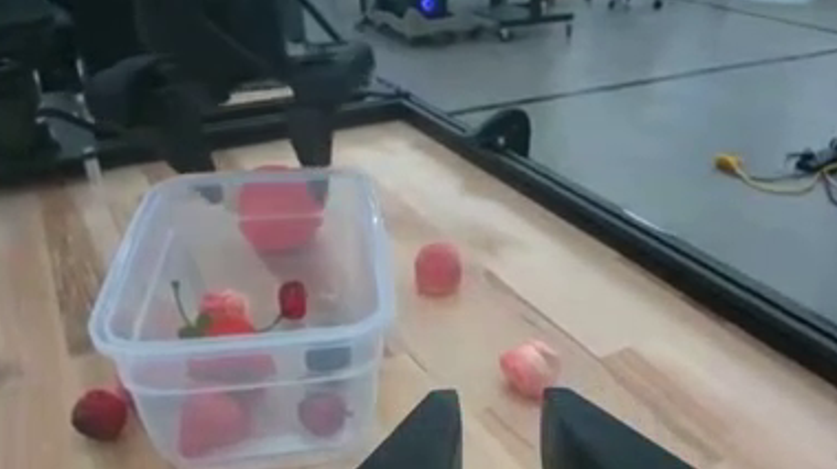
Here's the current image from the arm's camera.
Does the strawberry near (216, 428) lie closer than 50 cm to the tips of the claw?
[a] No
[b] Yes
[b]
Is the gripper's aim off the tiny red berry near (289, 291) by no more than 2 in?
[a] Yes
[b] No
[b]
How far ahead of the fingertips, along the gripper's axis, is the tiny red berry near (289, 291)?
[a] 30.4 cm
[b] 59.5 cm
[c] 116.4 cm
[a]
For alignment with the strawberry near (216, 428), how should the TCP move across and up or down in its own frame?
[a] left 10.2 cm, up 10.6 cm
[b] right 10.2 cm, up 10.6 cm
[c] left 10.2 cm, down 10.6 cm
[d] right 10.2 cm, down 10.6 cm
[c]
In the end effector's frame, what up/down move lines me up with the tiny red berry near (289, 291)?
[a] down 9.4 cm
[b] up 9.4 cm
[a]
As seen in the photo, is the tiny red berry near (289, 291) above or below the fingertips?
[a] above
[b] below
[a]
